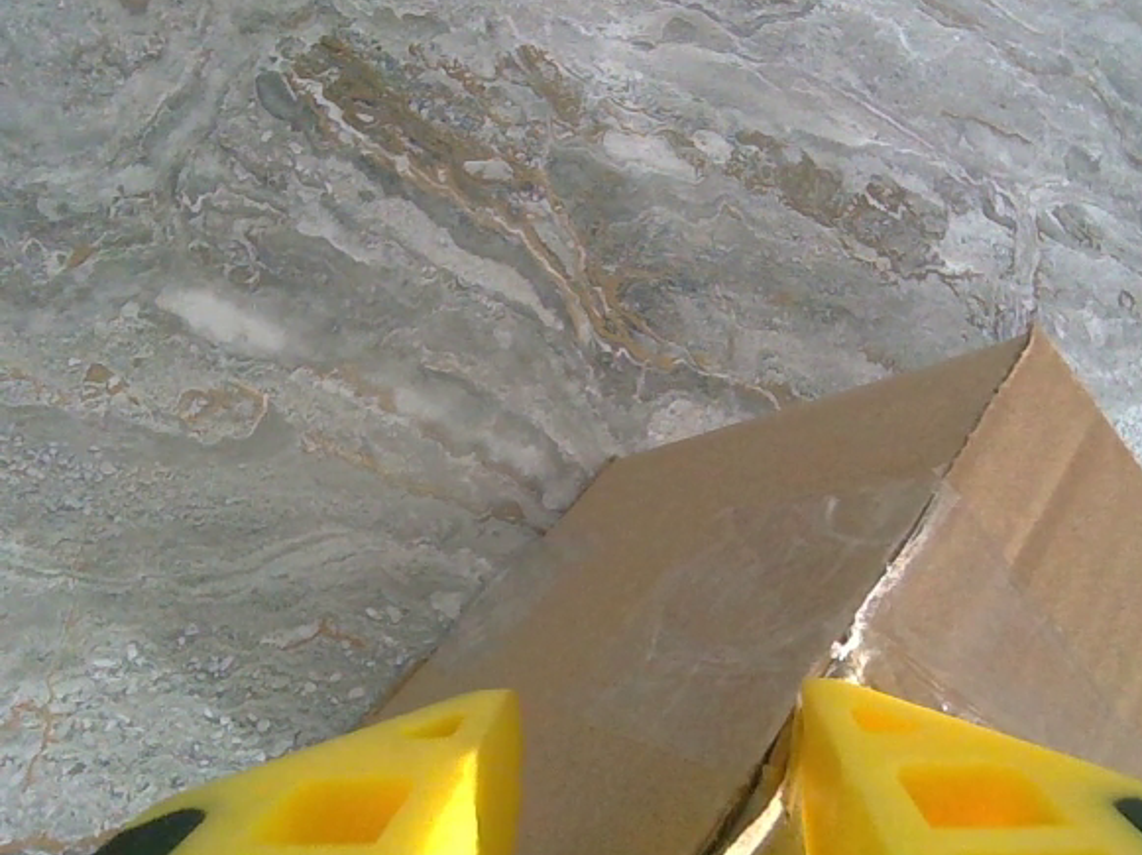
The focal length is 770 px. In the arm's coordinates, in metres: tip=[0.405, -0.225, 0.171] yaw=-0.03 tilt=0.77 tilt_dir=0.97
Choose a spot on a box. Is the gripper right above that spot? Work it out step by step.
Box: pixel (946, 535)
Where the gripper would land: (409, 641)
Gap right in the picture ≈ 0.039 m
Gap up in the picture ≈ 0.023 m
Picture right, in the arm's axes = (cos(yaw), sin(yaw)) = (cos(-0.03), sin(-0.03)) = (1.000, -0.030)
Picture up, in the arm's axes = (-sin(yaw), cos(yaw)) = (0.030, 1.000)
Move = gap right × picture right + gap up × picture up = 0.039 × (1.000, -0.030) + 0.023 × (0.030, 1.000) = (0.040, 0.022) m
Goal = tip + move = (0.405, -0.225) + (0.040, 0.022) = (0.445, -0.203) m
Distance to move = √(0.040² + 0.022²) = 0.046 m
Lined up (within 0.02 m)? 0.046 ≥ 0.02, so no
